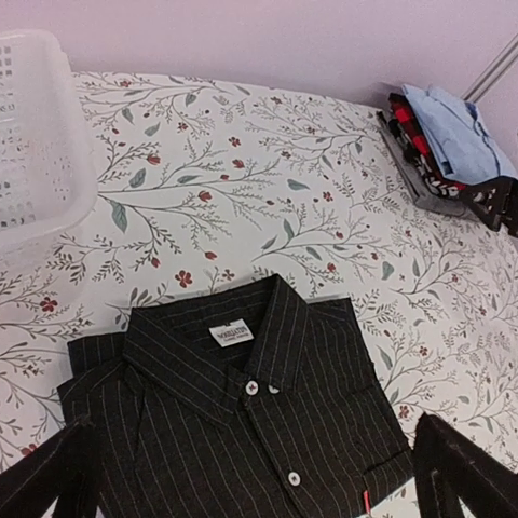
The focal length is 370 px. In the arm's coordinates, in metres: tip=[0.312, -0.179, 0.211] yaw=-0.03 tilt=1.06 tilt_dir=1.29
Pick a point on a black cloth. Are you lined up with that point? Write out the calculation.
Black cloth: at (199, 445)
Spot straight below the gripper: (160, 448)
Error right in the image ≈ 0.028 m
Error up in the image ≈ 0.005 m
Image right, in the arm's axes = (cos(yaw), sin(yaw)) = (cos(-0.03), sin(-0.03)) = (1.000, -0.030)
Image up, in the arm's axes = (-sin(yaw), cos(yaw)) = (0.030, 1.000)
Move = error right × image right + error up × image up = 0.028 × (1.000, -0.030) + 0.005 × (0.030, 1.000) = (0.028, 0.004) m
Target = tip + move = (0.312, -0.179) + (0.028, 0.004) = (0.340, -0.175) m
Length of the move = √(0.028² + 0.004²) = 0.028 m
Lined up (within 0.02 m)? 0.028 ≥ 0.02, so no
